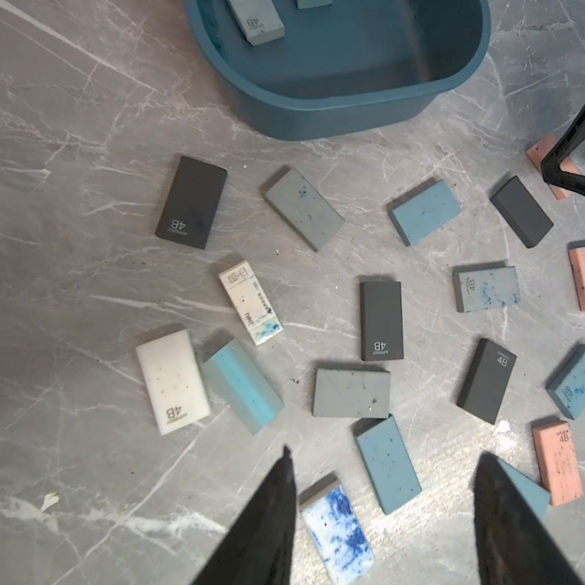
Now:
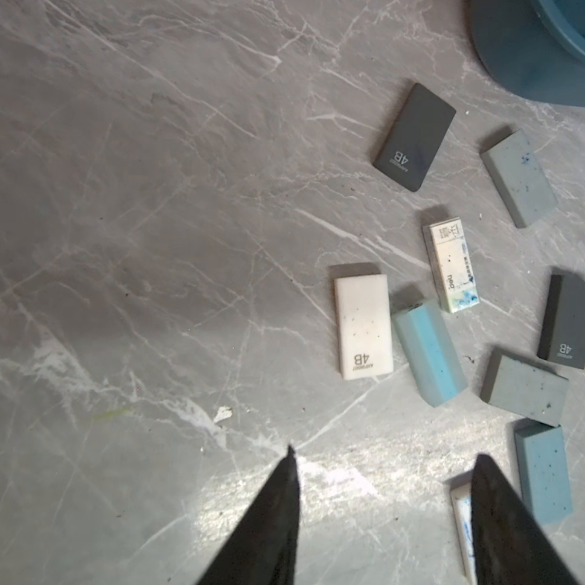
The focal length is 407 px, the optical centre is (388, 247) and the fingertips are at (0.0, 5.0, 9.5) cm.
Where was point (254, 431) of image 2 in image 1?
[85, 507]
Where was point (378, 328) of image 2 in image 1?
[186, 379]
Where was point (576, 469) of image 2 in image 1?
[424, 450]
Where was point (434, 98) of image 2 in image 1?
[202, 164]
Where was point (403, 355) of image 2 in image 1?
[222, 396]
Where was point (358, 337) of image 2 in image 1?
[167, 393]
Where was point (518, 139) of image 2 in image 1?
[292, 177]
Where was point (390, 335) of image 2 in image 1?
[200, 382]
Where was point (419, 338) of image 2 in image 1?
[226, 377]
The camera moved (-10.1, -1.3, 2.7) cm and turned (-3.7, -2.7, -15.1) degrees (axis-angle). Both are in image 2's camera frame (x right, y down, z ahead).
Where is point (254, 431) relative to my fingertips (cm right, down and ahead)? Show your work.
Match in image 1: (85, 507)
Lens distortion: small
Corrected for the turn = (85, 507) rotated by (3.7, 2.7, 15.1) degrees = (73, 385)
Parallax in x = 73 − 254 = -181 px
Pixels from centre = 73 − 388 = -315 px
Depth = (focal length × move right − pixels from centre × move ahead) / parallax = (407 × (-10.1) − (-315) × 2.7) / (-181) = (-4110.7 − (-850.5)) / (-181) = -3260.2 / (-181) = 18.0 cm
Right of the camera ≈ -5.9 cm
Down from the camera ≈ 7.6 cm
Offset = (right, down, depth) − fingertips = (-5.9, 7.6, 18.0) − (0.0, 5.0, 9.5) = (-5.9, 2.6, 8.5) cm
Would closing now pinch that exact spot? no
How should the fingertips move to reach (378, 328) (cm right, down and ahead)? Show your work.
Match in image 1: (186, 379)
Lens distortion: small
Corrected for the turn = (186, 379) rotated by (3.7, 2.7, 15.1) degrees = (189, 296)
Parallax in x = 189 − 378 = -189 px
Pixels from centre = 189 − 388 = -199 px
Depth = (focal length × move right − pixels from centre × move ahead) / parallax = (407 × (-10.1) − (-199) × 2.7) / (-189) = (-4110.7 − (-537.3)) / (-189) = -3573.4 / (-189) = 18.9 cm
Right of the camera ≈ -0.5 cm
Down from the camera ≈ 3.5 cm
Offset = (right, down, depth) − fingertips = (-0.5, 3.5, 18.9) − (0.0, 5.0, 9.5) = (-0.5, -1.5, 9.4) cm
Would closing now pinch that exact spot? no
